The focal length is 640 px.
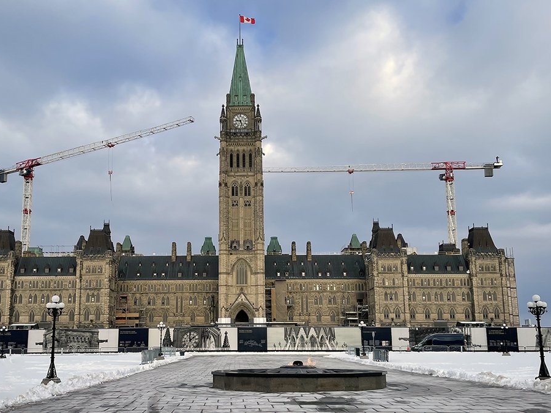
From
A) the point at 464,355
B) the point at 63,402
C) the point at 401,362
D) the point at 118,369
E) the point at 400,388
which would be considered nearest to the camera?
the point at 63,402

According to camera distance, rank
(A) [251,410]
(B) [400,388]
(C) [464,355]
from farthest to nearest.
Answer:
(C) [464,355], (B) [400,388], (A) [251,410]

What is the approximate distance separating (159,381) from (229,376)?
8.39m

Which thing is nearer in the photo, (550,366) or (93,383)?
(93,383)

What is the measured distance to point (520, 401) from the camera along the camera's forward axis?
78.3ft

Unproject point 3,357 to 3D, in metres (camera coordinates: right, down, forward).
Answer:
(-27.67, 15.34, 63.94)

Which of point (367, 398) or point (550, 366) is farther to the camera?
point (550, 366)

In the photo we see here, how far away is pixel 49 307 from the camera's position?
116 ft

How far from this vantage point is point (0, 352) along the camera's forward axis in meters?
76.6

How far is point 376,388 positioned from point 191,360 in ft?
131

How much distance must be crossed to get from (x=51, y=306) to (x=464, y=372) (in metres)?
23.4

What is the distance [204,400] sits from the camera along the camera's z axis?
23.3 m

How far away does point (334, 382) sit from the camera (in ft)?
86.7

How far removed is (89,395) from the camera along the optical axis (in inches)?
1034

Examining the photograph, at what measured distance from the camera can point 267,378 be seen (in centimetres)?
2625

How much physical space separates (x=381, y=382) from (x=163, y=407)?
36.1 ft

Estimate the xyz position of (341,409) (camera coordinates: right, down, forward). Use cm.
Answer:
(209, 648, 2059)

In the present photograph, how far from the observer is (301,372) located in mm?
27234

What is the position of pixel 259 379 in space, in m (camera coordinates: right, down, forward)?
(-0.67, 7.08, 26.31)

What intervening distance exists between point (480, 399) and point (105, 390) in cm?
1603

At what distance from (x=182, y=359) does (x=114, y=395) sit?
4112 cm

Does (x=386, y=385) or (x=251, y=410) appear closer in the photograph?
(x=251, y=410)

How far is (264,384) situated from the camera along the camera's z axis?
26.3m
